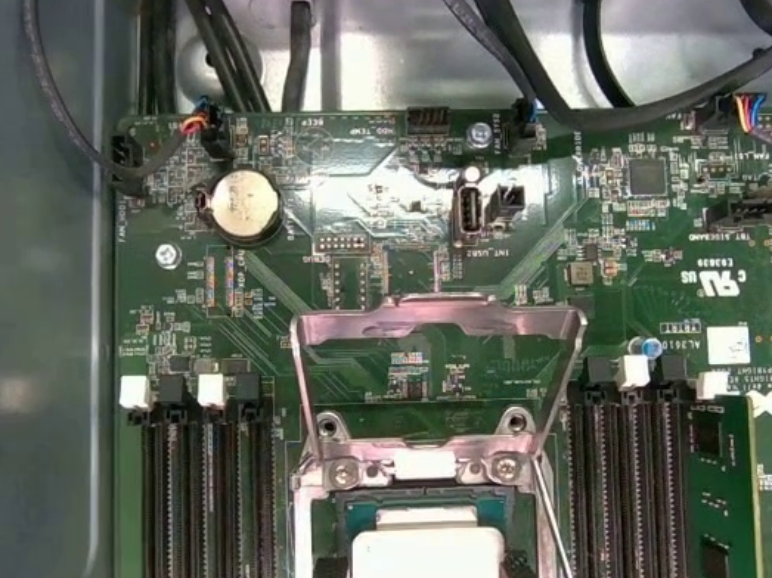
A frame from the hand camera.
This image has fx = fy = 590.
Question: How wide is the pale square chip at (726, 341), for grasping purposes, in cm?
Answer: 1.3

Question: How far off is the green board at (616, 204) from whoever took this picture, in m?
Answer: 0.180

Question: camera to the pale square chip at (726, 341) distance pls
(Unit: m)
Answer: 0.177

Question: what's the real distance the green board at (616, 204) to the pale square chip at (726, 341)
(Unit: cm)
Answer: 5.4

